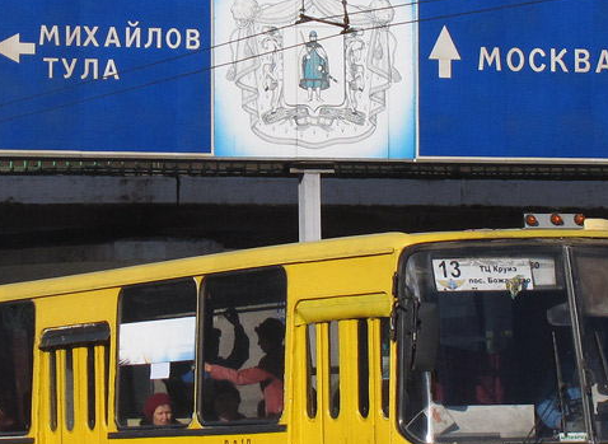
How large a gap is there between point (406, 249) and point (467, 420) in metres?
1.04

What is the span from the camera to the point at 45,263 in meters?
33.8

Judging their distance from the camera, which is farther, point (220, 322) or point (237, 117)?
point (237, 117)

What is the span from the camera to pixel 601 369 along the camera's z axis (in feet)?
35.7

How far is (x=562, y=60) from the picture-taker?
33.5 meters

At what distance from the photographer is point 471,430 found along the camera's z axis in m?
10.6

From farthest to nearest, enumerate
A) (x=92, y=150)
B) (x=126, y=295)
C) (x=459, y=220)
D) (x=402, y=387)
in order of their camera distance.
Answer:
1. (x=459, y=220)
2. (x=92, y=150)
3. (x=126, y=295)
4. (x=402, y=387)

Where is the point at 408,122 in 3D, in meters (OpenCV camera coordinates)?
(1.82, -1.73, 32.56)

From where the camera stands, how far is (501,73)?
33061 mm

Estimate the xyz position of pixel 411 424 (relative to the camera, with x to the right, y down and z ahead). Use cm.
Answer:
(61, 114, 1057)

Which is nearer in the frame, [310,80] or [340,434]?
[340,434]

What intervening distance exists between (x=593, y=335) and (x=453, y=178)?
2289 cm

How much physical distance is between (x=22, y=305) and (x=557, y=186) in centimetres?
2008

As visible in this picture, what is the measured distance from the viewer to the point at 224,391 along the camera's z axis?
40.2 ft

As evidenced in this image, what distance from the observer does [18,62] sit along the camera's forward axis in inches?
1200

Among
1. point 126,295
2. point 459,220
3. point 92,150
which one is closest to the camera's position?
point 126,295

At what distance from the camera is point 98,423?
13.6 meters

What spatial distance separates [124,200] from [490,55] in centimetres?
698

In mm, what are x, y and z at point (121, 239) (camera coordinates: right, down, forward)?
(-3196, 312, 32607)

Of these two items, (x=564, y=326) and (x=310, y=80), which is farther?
(x=310, y=80)

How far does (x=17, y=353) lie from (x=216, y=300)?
2.97 meters

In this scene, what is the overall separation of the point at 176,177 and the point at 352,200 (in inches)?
128

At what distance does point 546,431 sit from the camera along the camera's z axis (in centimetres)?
1068
